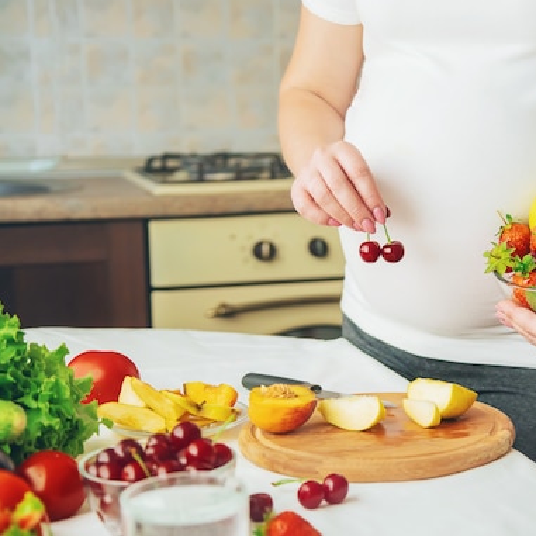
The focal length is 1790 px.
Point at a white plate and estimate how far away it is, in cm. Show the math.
Position in the image: (204, 429)
Endpoints: (116, 432), (246, 418)
Size in the image = sqrt((246 - 116)**2 + (432 - 418)**2) = 131 px
Physical size ~ 13.4 cm
Depth = focal length * physical size / size in the image = 1790 * 13.4 / 131 = 183.1 cm
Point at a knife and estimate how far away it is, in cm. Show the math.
Position in the image: (290, 381)
Endpoints: (242, 377), (393, 404)
Size in the image = sqrt((393 - 242)**2 + (404 - 377)**2) = 153 px
Physical size ~ 17.1 cm
Depth = focal length * physical size / size in the image = 1790 * 17.1 / 153 = 200.1 cm
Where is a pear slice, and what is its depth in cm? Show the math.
Position in the image: (442, 396)
Endpoints: (407, 386), (473, 404)
Size in the image = sqrt((473 - 407)**2 + (404 - 386)**2) = 68 px
Physical size ~ 7.0 cm
Depth = focal length * physical size / size in the image = 1790 * 7.0 / 68 = 184.3 cm
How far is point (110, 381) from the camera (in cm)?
192.7
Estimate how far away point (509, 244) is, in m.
1.896
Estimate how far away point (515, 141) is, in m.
2.103
